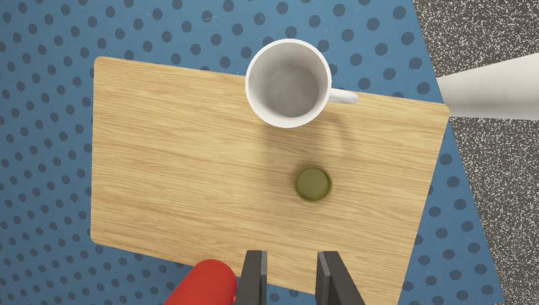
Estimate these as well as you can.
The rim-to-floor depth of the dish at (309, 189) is 0.9 cm.
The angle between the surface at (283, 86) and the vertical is 90 deg.
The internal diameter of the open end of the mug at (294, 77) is 7.3 cm.
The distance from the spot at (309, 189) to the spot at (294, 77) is 14.7 cm.
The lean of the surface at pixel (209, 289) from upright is 2 deg.
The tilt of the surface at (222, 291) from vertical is 3 deg.
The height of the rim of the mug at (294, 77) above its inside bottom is 9.0 cm.
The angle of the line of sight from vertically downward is 12 deg.
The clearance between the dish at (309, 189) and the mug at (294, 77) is 6.1 cm.
